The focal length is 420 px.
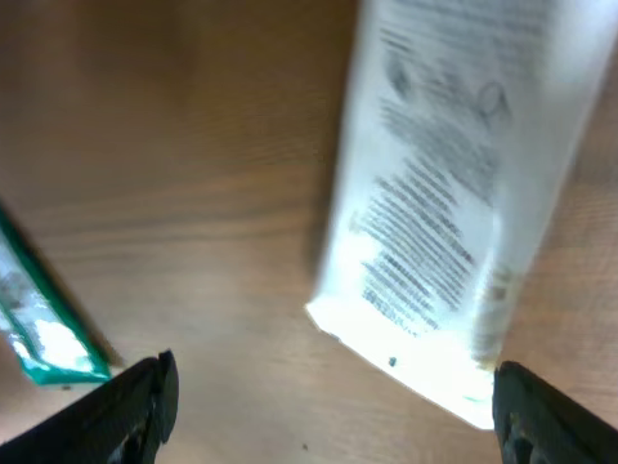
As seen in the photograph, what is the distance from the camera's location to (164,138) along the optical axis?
0.180 metres

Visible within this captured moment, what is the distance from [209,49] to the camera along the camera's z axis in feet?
0.491

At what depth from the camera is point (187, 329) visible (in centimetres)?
23.7

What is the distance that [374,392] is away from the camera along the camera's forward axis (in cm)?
18.6

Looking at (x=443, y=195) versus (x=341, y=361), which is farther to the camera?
(x=341, y=361)

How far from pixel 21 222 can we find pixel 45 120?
9.4 cm

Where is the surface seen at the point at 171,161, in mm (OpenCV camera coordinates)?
(-59, -30, 183)

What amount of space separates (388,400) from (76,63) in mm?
202

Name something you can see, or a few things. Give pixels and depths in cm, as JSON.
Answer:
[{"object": "table", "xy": [175, 129], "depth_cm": 17.4}]

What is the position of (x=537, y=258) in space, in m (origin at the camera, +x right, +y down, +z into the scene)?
(0.070, 0.008, 0.126)

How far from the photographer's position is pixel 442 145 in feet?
0.409

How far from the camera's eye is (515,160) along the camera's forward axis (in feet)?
0.382

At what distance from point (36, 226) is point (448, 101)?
0.260 m

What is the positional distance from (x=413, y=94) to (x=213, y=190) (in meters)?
0.094

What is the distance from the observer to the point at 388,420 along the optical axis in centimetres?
19.0

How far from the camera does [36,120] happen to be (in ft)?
0.715

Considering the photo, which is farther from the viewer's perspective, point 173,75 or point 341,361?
point 341,361

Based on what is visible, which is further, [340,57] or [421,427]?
[421,427]
